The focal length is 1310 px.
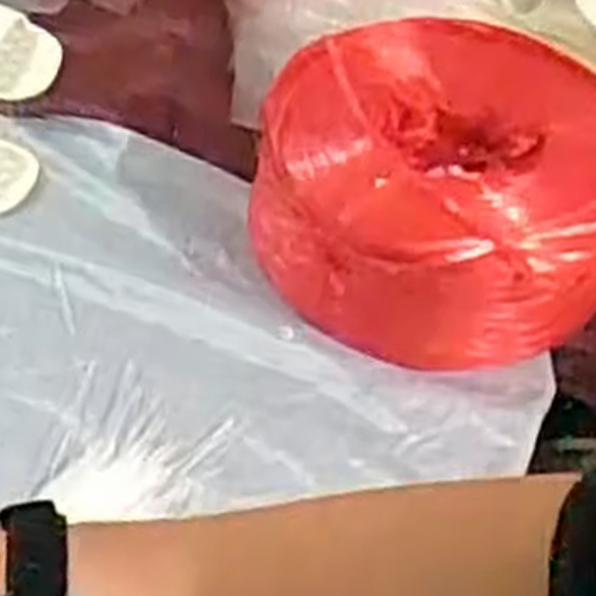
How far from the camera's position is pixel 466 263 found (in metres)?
0.909

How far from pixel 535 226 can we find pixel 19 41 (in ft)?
1.678

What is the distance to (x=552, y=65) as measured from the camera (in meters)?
1.090

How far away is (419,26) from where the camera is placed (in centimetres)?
106.3

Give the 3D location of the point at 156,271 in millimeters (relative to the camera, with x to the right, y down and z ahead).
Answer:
(-109, -20, 1007)

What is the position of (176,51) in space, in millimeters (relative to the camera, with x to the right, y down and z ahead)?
(-112, -228, 1200)

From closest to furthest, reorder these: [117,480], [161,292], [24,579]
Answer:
[24,579]
[117,480]
[161,292]

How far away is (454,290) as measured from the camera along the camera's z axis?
92.6 centimetres

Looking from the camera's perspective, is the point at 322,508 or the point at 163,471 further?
the point at 163,471

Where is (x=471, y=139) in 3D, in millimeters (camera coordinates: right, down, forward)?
(133, -122, 1021)

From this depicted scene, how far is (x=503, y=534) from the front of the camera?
0.440 m

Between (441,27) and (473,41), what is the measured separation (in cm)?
2.9

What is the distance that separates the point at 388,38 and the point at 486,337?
0.256 m

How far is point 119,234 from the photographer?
40.70 inches

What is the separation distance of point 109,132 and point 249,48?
174 millimetres

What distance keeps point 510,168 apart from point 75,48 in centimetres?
43.5

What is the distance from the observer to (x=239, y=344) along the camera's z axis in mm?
963

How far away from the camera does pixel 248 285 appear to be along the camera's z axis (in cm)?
101.2

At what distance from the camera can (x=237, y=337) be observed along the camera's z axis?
0.967 m

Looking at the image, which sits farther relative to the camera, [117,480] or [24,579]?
[117,480]

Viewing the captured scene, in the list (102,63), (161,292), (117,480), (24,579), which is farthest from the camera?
(102,63)

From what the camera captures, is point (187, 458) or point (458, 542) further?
point (187, 458)

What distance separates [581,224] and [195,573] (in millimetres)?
557
